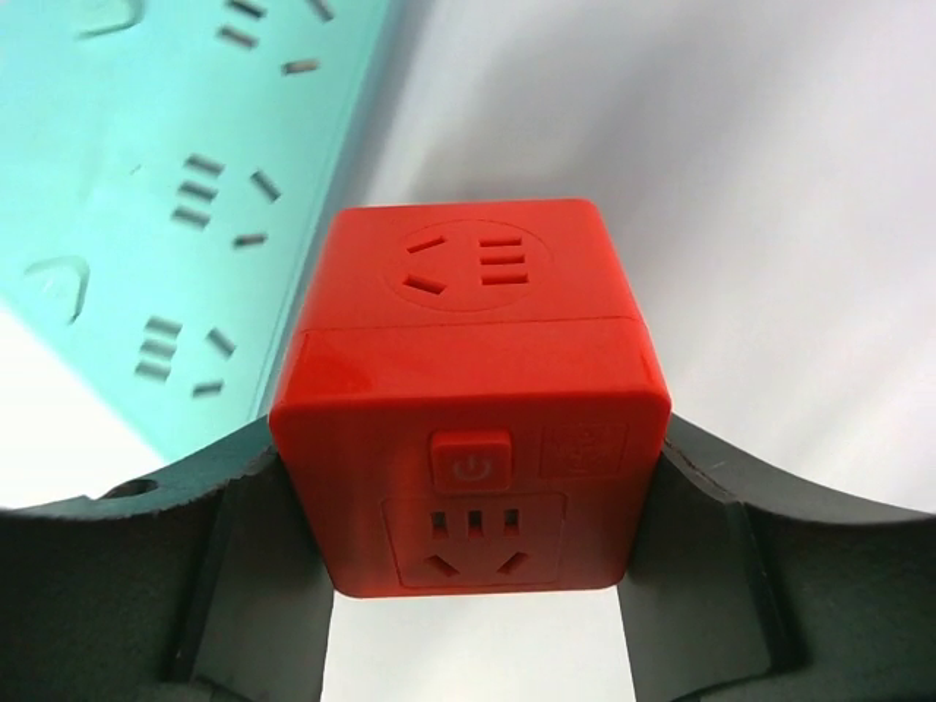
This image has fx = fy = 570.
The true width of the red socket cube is 2.3 in.
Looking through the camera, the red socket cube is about 3.2 in away.
